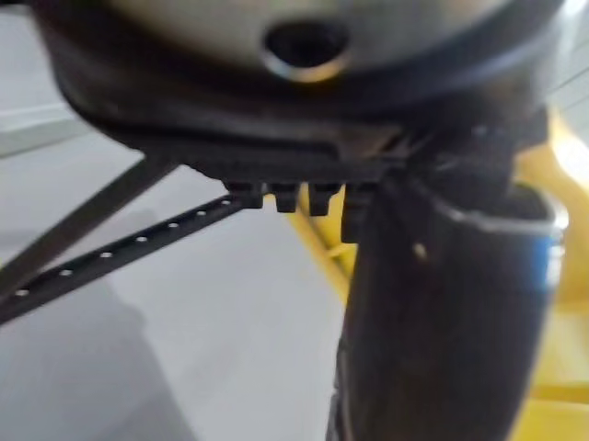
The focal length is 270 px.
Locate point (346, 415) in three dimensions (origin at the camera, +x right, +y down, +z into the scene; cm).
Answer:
(1.0, 4.5, 7.0)

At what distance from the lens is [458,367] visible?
0.158ft

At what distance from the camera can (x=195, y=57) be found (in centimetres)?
4.5

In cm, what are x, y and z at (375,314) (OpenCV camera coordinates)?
(1.5, 1.6, 5.9)

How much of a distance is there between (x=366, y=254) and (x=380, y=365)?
0.023 metres

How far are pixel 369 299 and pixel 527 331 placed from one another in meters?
0.027

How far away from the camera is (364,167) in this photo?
61mm

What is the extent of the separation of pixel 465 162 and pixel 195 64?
0.049 m

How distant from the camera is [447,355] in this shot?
0.049 m

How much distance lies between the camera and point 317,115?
5.0 centimetres

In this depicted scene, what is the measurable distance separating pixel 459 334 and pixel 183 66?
0.065 m

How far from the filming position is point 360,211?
12.3cm

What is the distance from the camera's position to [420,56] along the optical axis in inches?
1.77

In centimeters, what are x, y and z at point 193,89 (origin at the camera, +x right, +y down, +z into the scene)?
(-2.0, -2.6, 4.8)

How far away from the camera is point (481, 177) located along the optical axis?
0.157 ft

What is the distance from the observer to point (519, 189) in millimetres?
47

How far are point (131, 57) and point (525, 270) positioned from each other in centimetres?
7.2

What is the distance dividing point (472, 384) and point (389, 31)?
60 millimetres
